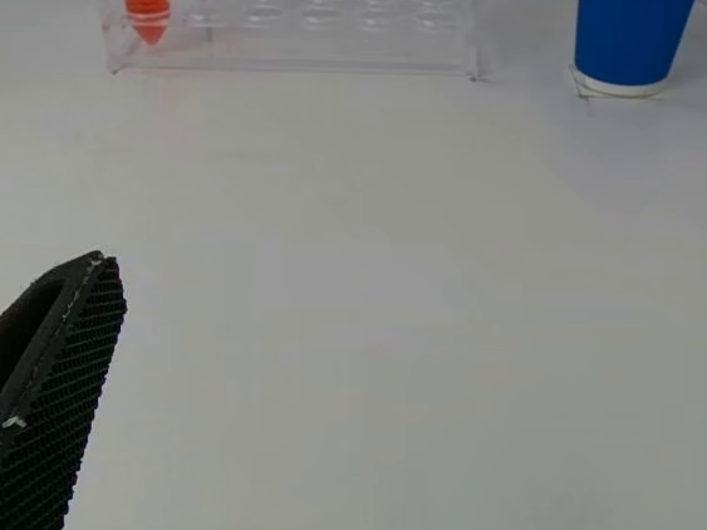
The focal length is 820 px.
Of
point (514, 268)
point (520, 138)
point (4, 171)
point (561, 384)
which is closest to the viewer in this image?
point (561, 384)

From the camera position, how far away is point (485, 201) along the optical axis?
403 millimetres

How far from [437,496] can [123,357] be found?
0.13m

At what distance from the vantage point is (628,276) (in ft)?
1.16

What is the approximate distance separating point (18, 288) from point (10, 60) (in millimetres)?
259

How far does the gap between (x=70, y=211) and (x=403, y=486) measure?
0.22 m

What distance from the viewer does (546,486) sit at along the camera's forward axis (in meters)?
0.26

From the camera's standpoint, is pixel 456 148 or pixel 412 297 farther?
pixel 456 148

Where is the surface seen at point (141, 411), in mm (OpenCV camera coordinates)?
(-75, 52, 288)

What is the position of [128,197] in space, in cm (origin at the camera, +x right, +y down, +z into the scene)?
(-11.0, -3.2, 40.3)

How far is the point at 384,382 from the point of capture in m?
0.30

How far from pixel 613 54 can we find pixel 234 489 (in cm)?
35.4

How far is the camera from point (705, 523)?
0.816ft

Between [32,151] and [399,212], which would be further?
[32,151]

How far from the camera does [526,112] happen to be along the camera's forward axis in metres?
0.48

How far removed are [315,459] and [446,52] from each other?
34.2 centimetres

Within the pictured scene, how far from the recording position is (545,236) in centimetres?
37.8

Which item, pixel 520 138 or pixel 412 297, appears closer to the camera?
pixel 412 297

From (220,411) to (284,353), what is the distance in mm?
37

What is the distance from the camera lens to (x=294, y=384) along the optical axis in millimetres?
299

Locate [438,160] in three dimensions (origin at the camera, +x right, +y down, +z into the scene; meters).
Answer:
(0.045, -0.055, 0.435)

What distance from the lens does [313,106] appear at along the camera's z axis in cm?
48.8

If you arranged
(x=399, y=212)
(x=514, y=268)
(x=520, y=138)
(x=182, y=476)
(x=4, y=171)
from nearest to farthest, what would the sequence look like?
(x=182, y=476)
(x=514, y=268)
(x=399, y=212)
(x=4, y=171)
(x=520, y=138)
